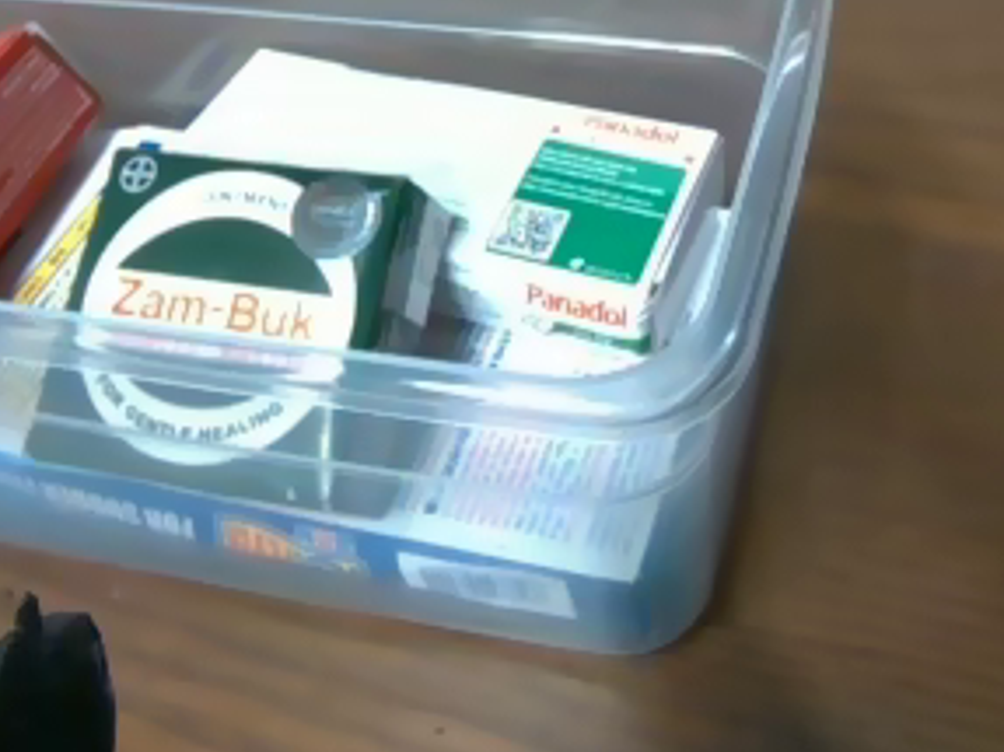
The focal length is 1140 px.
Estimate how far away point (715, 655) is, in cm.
22.9
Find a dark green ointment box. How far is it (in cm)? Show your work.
Pixel: (278, 253)
Endpoints: (217, 490), (271, 166)
Apparent size = sqrt((271 - 217)**2 + (490 - 166)**2) = 328 px
Real size ~ 6.2 cm
Depth = focal length * real size / apparent size = 1140 * 6.2 / 328 = 21.5 cm
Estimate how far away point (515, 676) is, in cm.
22.8
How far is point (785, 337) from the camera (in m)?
0.283
